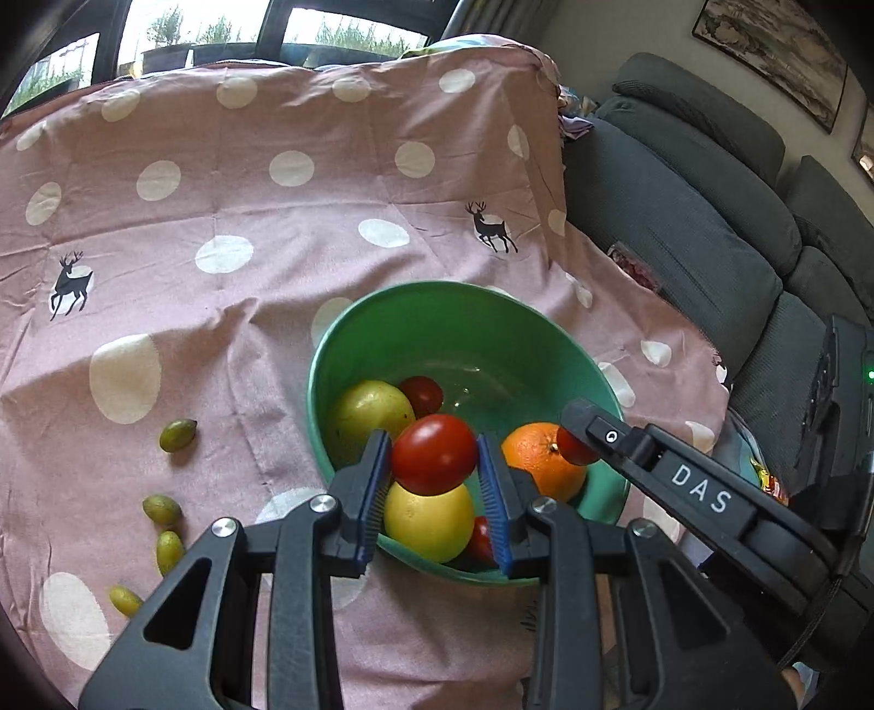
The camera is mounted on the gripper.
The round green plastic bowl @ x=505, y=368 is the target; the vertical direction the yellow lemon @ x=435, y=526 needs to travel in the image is up.
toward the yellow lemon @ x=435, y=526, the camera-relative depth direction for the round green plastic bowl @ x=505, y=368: closer
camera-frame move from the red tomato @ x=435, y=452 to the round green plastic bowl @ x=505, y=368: 5.7 cm right, 2.2 cm up and 17.0 cm forward
